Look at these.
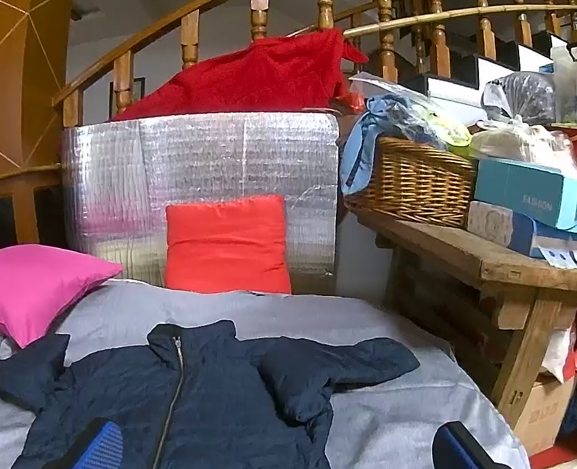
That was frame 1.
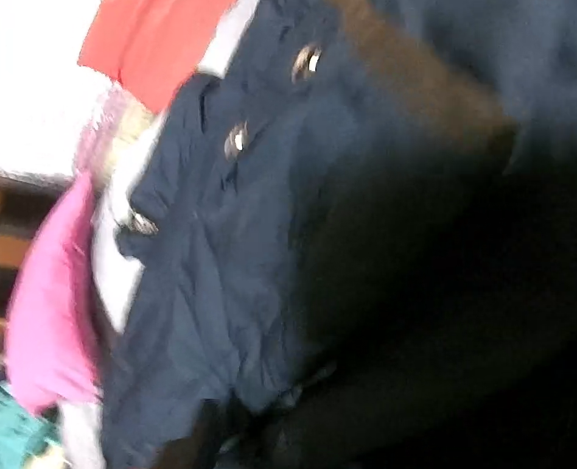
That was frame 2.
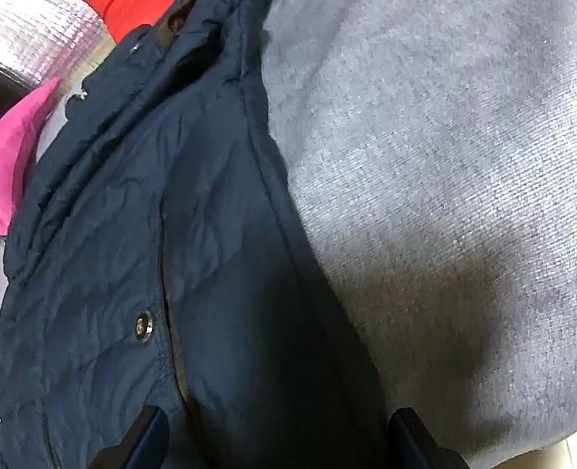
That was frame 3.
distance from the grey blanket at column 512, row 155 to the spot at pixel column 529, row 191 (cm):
1.4
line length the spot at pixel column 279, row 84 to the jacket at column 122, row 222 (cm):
12.3
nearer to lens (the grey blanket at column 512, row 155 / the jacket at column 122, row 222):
grey blanket
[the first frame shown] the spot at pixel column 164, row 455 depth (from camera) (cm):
41.9
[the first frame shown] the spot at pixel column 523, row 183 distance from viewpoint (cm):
69.9
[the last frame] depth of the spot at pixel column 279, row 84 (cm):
20.5
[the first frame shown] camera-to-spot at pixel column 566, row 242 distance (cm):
64.6
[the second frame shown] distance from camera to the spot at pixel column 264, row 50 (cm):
18.3
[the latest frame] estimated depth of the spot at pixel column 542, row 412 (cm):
11.1
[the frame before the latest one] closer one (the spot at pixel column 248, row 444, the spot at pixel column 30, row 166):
spot at pixel column 248, row 444
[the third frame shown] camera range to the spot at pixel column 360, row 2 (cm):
18.7
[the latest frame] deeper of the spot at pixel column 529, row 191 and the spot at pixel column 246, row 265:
spot at pixel column 246, row 265
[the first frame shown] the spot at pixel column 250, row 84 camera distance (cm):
124.3
